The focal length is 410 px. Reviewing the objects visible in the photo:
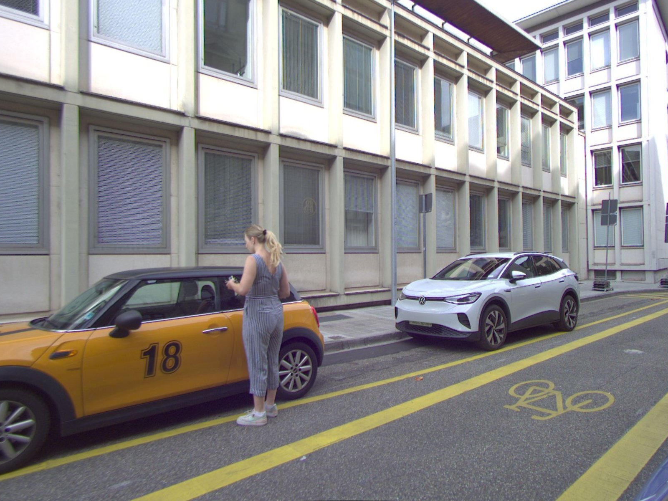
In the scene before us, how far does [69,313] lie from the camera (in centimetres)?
456

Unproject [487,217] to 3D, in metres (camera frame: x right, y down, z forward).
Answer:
(5.93, -1.23, 15.72)

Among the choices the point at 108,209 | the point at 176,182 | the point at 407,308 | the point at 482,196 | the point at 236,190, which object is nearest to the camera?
the point at 407,308

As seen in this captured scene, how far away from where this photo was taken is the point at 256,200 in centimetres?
963

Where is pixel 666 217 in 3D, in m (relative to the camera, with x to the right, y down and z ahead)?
(18.28, -1.75, 22.00)

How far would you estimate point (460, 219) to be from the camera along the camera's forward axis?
1457 cm

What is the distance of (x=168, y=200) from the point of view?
8.41 m

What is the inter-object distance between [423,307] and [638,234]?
2032 centimetres

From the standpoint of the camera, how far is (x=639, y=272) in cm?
2111

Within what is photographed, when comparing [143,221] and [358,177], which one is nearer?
[143,221]

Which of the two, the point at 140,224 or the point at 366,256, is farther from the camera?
the point at 366,256

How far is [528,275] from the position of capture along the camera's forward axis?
25.8ft

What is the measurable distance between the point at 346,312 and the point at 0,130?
7330 mm

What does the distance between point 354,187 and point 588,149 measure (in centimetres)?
1772

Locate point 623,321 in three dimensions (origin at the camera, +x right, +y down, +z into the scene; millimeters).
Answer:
(6557, 1546, 9133)

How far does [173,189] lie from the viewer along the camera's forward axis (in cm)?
853

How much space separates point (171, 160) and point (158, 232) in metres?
1.43

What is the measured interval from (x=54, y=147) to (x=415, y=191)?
942 cm

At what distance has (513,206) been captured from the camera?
1699 cm

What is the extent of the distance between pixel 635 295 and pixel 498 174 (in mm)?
6758

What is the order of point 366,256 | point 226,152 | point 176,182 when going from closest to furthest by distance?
point 176,182 → point 226,152 → point 366,256

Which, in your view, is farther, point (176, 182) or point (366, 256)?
point (366, 256)

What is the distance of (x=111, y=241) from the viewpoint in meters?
7.84
